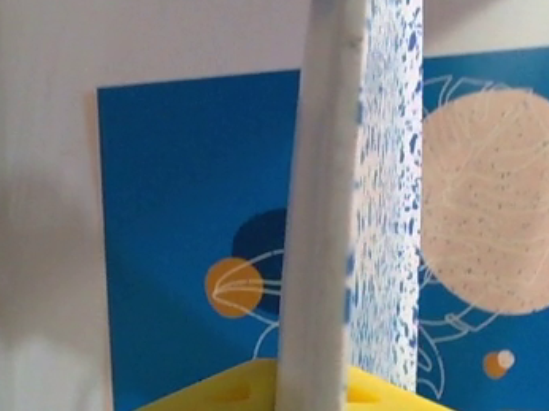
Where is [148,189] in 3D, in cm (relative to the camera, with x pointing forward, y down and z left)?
(66.8, -1.8, 13.4)

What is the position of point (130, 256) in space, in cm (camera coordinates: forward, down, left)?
(66.3, 5.3, 15.1)

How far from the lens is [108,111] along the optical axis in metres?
0.675

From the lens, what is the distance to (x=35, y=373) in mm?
656

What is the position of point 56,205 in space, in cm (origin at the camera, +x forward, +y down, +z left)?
(66.8, -0.1, 23.2)

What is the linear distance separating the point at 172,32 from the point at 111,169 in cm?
16.4

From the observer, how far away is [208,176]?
2.192 ft

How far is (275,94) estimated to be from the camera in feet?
2.210

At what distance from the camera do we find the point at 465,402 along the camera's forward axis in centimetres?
64.5

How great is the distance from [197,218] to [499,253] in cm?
31.9

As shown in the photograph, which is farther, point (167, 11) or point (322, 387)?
point (167, 11)

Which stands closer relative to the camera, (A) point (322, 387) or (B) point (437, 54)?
(A) point (322, 387)

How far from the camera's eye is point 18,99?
67.7 cm

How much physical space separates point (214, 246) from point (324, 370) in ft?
1.958

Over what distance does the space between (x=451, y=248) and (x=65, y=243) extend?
406mm

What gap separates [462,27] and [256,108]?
24.5cm

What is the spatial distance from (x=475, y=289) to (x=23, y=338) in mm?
472

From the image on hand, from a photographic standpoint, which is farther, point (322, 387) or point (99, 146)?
point (99, 146)

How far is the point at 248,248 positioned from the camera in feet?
2.170

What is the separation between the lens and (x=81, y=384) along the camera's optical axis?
25.75 inches

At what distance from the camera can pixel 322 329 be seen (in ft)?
0.227
